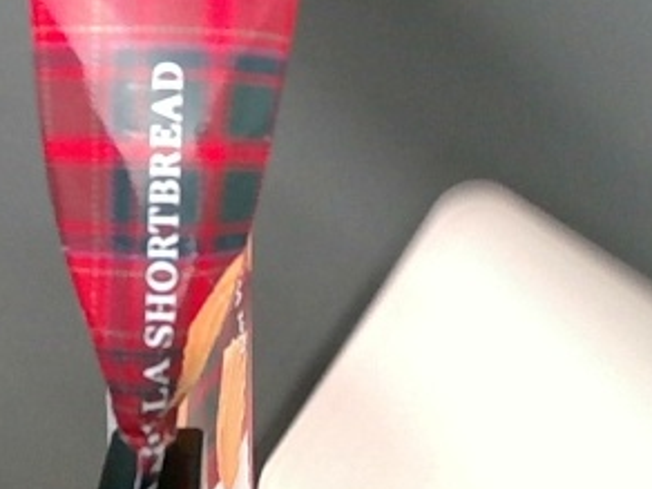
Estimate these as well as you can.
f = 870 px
the tartan box near (164, 155) distance to camera (inches): 4.5
camera depth of pixel (646, 164) (inches): 23.4
3D dist pixel (195, 454) to pixel (63, 175) (inches): 2.2
pixel (481, 130) camera range (inches): 22.5
which nearer pixel (414, 407) or pixel (161, 347): pixel (161, 347)
range to pixel (603, 94) (inches): 22.8
